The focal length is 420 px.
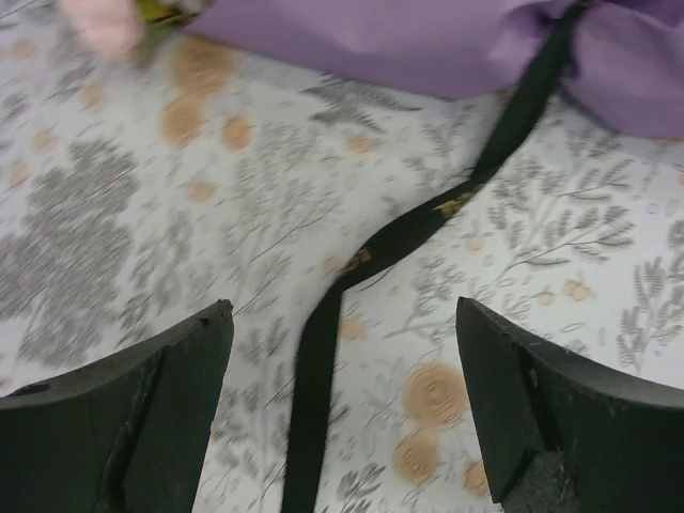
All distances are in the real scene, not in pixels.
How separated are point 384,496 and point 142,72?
318mm

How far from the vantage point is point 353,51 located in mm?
228

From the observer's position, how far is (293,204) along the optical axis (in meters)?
0.270

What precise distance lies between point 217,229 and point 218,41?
12.9 centimetres

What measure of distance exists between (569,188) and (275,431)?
9.36 inches

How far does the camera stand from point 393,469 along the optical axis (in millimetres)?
254

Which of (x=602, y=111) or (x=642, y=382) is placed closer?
(x=642, y=382)

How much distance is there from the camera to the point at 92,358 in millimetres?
271

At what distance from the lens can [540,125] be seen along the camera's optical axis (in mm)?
264

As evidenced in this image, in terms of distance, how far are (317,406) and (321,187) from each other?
138 millimetres

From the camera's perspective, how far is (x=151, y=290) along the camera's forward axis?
0.272 metres

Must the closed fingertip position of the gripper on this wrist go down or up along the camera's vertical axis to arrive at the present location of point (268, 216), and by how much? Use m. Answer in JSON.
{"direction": "up", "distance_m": 0.046}

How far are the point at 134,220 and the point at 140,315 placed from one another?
63 mm

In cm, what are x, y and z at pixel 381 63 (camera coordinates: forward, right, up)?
(23.4, 1.8, 10.9)

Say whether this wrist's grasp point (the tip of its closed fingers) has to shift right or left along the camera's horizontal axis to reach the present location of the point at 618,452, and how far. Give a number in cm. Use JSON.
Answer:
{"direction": "right", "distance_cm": 4.2}

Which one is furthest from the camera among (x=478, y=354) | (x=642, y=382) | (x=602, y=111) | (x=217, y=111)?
(x=217, y=111)

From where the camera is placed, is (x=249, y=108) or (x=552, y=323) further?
(x=249, y=108)

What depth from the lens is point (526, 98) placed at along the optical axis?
231 mm

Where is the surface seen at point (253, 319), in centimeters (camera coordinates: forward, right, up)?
(26.6, -6.0, -3.9)

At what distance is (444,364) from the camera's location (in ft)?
0.841

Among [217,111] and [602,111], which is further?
[217,111]

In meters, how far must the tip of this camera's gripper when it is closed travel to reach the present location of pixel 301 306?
0.119

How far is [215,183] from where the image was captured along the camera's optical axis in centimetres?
27.4

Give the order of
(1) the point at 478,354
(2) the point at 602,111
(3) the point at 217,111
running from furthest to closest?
1. (3) the point at 217,111
2. (2) the point at 602,111
3. (1) the point at 478,354

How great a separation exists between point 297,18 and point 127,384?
0.206 meters

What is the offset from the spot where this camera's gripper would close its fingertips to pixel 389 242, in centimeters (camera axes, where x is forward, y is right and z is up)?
(10.4, 2.7, 2.9)

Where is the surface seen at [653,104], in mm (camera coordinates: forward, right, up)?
(229, 169, 85)
